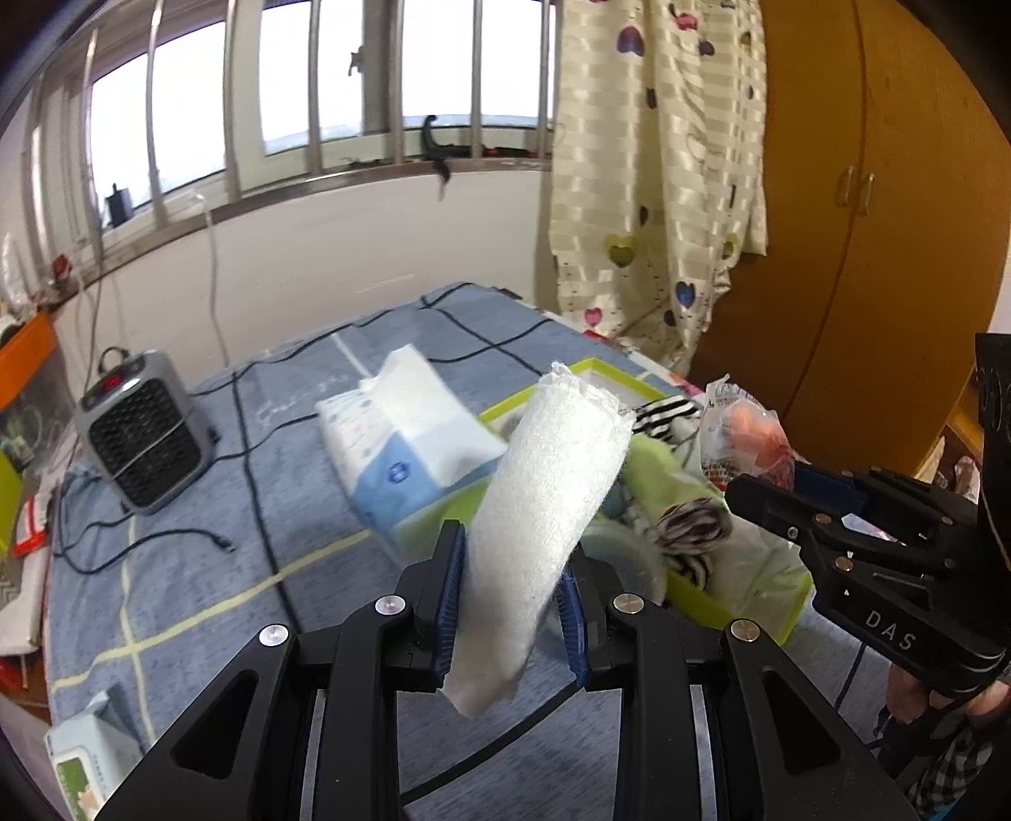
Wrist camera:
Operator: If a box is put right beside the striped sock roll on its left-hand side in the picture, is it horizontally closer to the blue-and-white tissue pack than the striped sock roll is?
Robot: yes
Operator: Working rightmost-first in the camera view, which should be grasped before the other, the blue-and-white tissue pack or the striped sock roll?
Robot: the striped sock roll
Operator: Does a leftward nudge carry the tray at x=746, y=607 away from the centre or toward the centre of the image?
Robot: toward the centre
